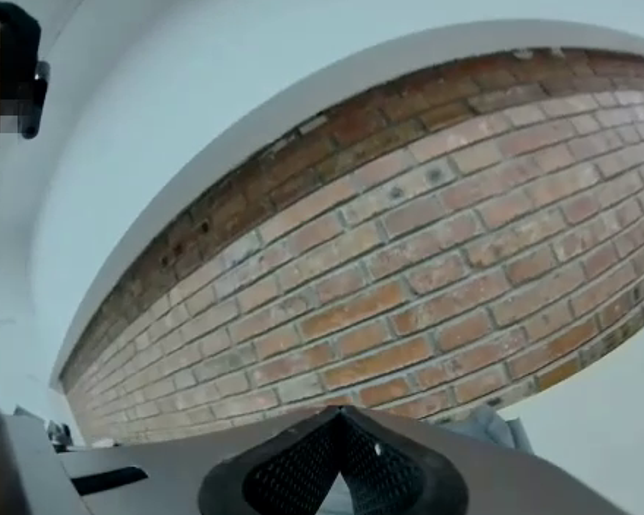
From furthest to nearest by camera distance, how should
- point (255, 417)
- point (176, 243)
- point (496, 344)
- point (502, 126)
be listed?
point (176, 243), point (255, 417), point (502, 126), point (496, 344)

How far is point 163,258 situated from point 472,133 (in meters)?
0.870

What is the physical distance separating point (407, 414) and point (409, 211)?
411 mm

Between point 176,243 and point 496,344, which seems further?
point 176,243

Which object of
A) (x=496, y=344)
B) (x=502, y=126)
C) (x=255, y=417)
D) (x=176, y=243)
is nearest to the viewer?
(x=496, y=344)

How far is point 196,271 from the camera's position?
1.862 ft

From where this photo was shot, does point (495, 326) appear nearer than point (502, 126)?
Yes

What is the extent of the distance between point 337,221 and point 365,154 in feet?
0.515

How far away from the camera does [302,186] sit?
0.492 meters

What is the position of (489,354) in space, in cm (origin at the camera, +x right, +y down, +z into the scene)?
(31.9, 17.4, 32.3)

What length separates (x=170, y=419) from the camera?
1.850 feet

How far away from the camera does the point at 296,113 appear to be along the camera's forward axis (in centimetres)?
43.3

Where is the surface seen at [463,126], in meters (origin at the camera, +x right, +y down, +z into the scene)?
(0.287, -0.292, 0.398)

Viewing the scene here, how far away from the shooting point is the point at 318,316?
44.2cm

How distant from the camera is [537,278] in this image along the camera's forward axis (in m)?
0.314

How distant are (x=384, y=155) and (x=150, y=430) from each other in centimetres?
122.7

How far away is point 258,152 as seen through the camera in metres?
0.543

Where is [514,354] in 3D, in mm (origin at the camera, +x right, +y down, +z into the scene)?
(372, 173, 307)

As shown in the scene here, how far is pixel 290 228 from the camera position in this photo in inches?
19.21

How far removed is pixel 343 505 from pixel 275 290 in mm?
418

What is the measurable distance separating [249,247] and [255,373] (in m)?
0.301

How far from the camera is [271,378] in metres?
0.458

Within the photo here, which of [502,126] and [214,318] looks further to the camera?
[214,318]
